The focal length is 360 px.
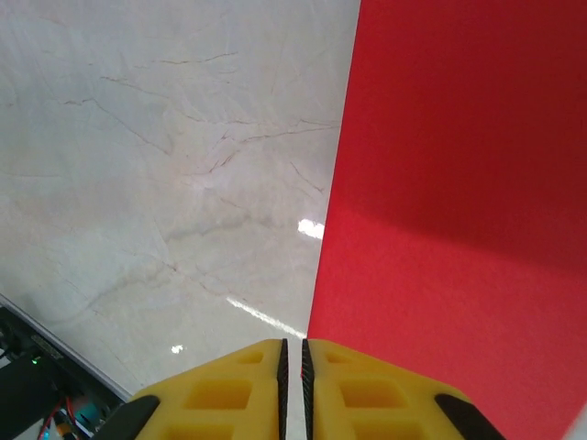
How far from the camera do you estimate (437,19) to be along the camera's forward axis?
101 millimetres

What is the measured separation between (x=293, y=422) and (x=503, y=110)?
18.2 cm

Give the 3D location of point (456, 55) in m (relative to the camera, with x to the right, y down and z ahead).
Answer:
(0.048, -0.047, 0.102)

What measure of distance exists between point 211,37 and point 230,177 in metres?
0.057

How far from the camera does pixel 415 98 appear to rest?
0.111 metres

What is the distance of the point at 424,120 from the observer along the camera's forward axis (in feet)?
0.368

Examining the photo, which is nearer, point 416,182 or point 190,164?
point 416,182

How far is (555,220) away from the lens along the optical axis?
103 mm

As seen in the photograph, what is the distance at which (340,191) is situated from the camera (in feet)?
0.445

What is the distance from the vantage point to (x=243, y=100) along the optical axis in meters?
0.144

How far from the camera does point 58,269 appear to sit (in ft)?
0.951

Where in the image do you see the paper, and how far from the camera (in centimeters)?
[459, 183], 11.3 centimeters

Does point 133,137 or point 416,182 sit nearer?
point 416,182

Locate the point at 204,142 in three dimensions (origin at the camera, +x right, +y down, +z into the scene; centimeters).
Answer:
(-3.8, -3.6, 16.3)

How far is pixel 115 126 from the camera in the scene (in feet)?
0.629

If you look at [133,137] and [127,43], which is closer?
[127,43]

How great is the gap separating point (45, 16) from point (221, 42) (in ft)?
0.400

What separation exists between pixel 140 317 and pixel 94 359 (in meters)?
0.113
